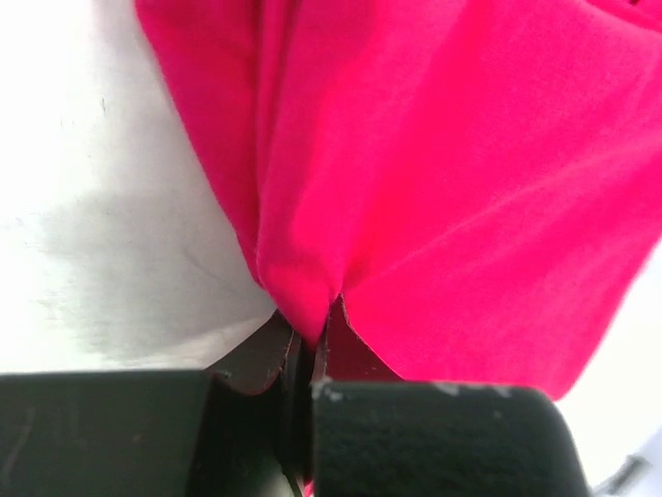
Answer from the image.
Point to the crimson t-shirt. Don't guess: give absent if it isn't shown.
Answer: 445,176
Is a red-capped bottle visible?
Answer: No
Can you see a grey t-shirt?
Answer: No
